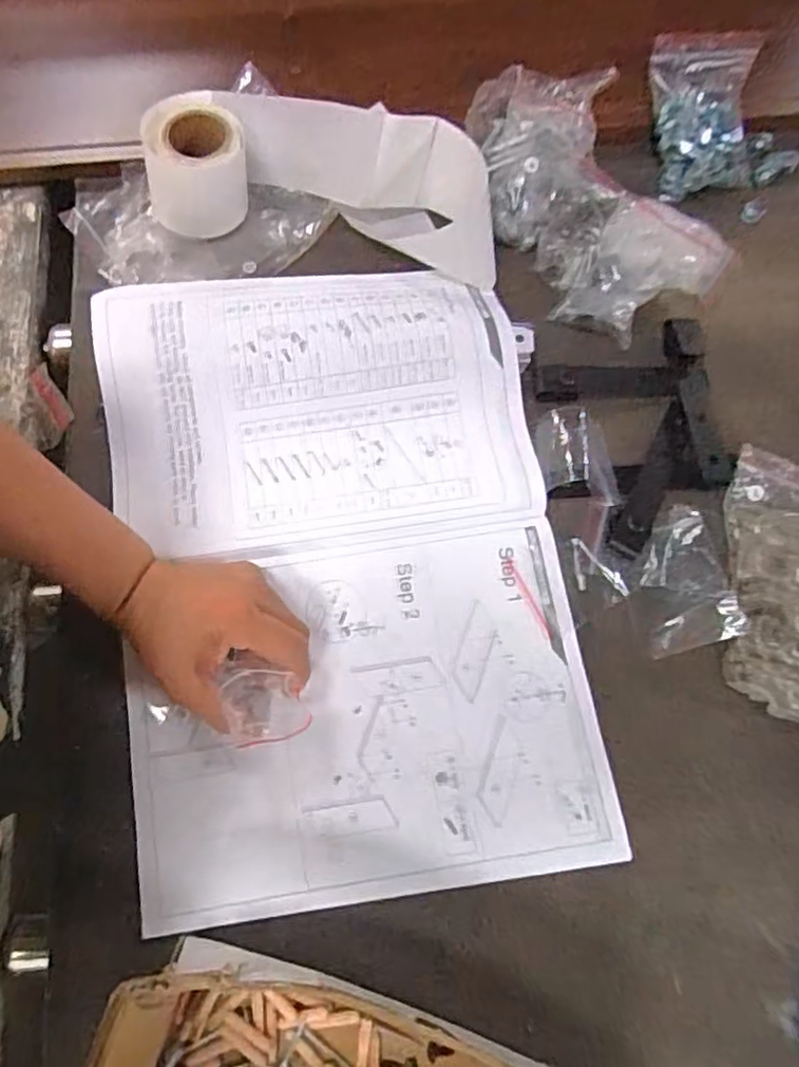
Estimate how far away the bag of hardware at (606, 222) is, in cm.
47.4
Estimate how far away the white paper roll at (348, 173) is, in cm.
46.1
